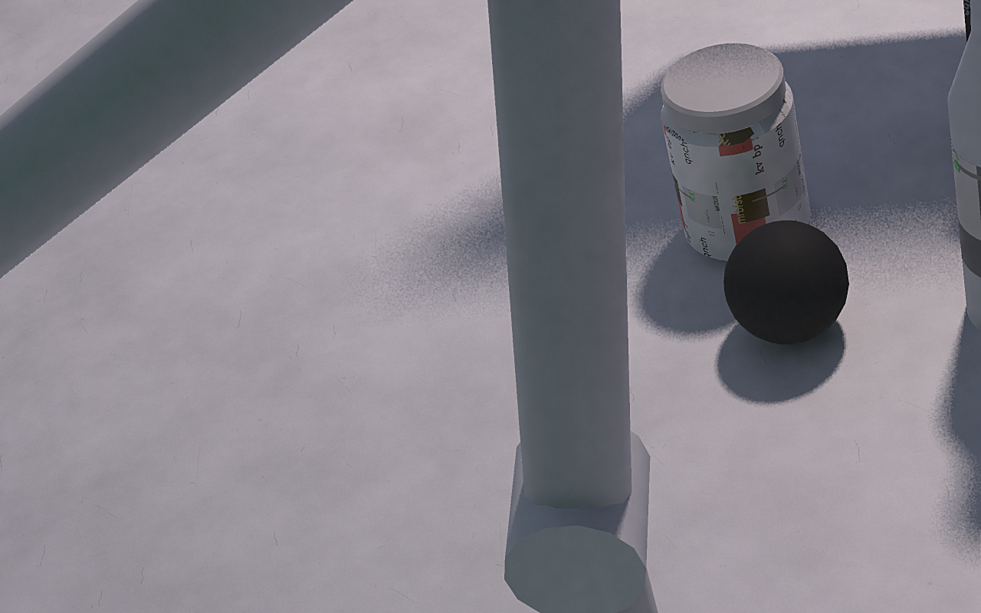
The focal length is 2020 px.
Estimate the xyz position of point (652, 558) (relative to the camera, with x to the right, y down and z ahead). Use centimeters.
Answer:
(8.1, 12.6, 100.6)

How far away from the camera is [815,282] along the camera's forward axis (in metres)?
1.06

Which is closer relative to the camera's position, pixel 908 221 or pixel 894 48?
pixel 908 221

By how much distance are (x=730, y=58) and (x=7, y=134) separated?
0.55 m

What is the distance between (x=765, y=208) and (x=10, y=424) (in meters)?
0.46

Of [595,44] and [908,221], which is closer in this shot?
[595,44]

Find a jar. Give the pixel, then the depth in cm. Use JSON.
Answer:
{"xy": [732, 145], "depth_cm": 109.8}

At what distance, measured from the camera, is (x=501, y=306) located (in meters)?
1.18

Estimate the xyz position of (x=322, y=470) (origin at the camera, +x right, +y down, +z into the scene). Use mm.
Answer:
(-92, 90, 1107)

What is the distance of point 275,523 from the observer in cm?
108.4

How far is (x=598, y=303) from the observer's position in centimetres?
71.5

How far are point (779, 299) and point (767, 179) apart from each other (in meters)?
0.09

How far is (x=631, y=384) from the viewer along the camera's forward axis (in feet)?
3.62

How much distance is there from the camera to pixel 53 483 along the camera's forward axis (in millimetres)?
1148

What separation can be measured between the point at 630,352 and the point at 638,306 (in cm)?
3.8

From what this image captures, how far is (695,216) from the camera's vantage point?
3.760ft

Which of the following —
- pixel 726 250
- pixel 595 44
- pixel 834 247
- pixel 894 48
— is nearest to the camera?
pixel 595 44

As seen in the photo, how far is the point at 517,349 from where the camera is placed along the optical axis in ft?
2.44
